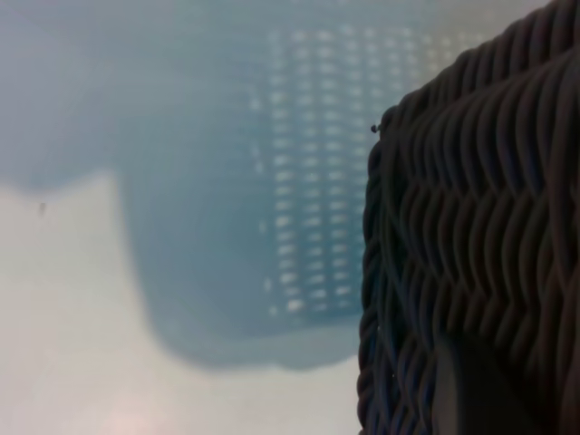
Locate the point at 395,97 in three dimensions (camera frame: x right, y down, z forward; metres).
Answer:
(0.055, -0.060, 0.260)

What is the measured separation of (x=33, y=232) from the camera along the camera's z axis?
18.5cm

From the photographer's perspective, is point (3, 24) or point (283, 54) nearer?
point (3, 24)

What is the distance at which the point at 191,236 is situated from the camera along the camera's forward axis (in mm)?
216

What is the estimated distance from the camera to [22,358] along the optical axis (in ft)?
0.62

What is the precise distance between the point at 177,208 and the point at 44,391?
0.300 feet

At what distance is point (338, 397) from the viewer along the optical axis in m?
0.27

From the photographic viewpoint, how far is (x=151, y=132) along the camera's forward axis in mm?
201

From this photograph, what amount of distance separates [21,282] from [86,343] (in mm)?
37

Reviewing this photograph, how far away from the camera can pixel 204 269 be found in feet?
0.72

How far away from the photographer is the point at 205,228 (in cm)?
21.8

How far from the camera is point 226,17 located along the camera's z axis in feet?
0.69

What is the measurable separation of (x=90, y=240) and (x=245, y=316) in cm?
8.3

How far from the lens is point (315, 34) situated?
0.23 metres

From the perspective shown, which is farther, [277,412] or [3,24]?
[277,412]

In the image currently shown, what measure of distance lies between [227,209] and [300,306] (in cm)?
6.9

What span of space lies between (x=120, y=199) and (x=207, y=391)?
0.10m

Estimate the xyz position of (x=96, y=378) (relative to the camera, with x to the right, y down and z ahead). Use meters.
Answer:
(-0.086, 0.075, 0.204)

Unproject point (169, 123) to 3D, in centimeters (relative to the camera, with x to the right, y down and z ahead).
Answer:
(-5.5, -3.6, 20.4)

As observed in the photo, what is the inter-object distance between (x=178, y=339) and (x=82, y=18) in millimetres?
142
